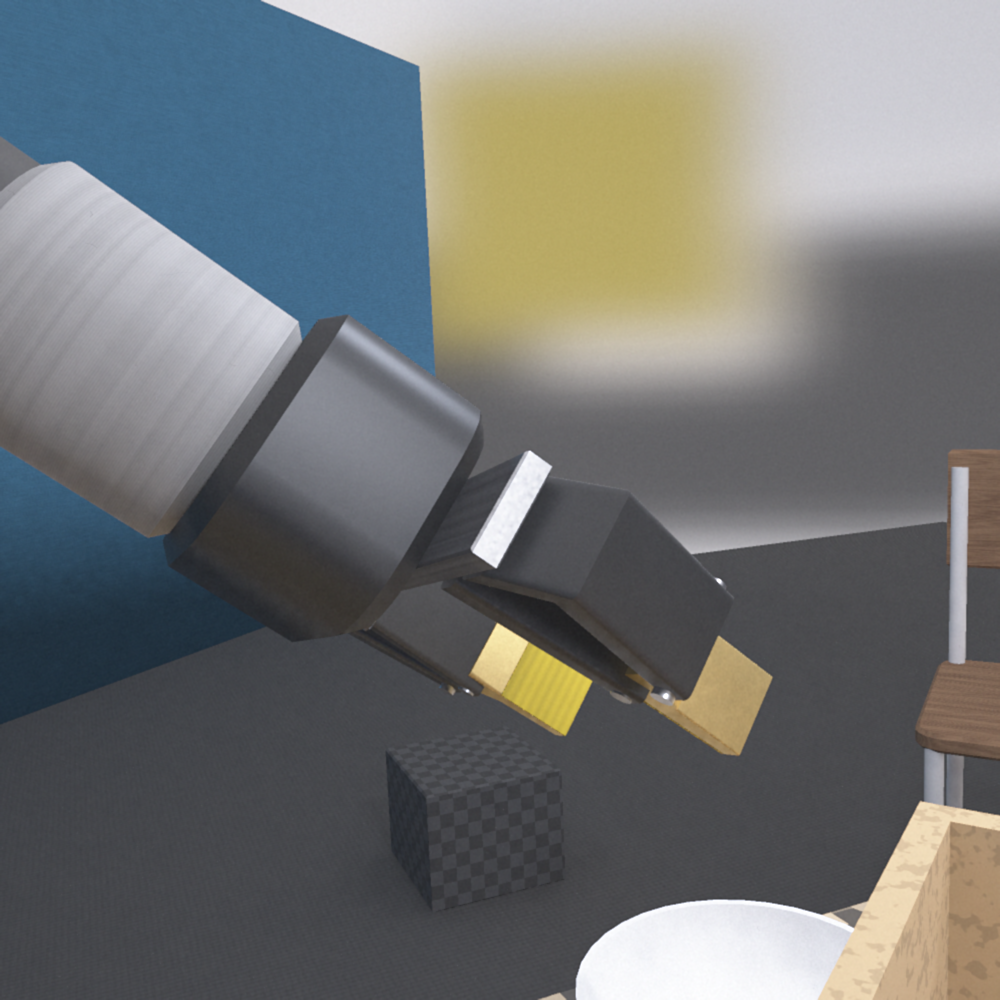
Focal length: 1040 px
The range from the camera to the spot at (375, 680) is 3464 millimeters.
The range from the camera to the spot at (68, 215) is 192 millimeters.
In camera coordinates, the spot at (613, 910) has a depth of 1970 millimeters.
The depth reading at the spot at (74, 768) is 2803 millimeters.
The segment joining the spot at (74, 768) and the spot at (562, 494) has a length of 2956 millimeters.
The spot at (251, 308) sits 207 millimeters from the camera.
